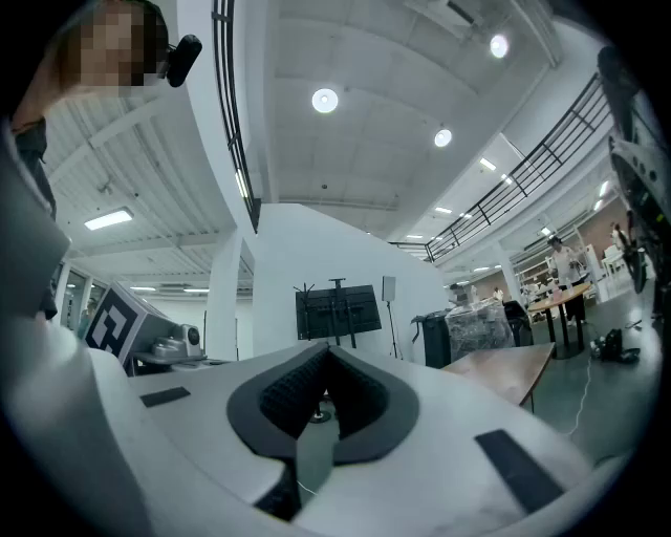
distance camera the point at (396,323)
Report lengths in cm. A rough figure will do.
261 centimetres
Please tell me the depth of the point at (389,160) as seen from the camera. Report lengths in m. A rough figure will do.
4.76 metres
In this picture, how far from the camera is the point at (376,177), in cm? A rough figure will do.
548 centimetres
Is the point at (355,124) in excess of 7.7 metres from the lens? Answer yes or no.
no
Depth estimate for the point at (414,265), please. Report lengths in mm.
3250 millimetres
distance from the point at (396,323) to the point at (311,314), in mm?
1533 millimetres
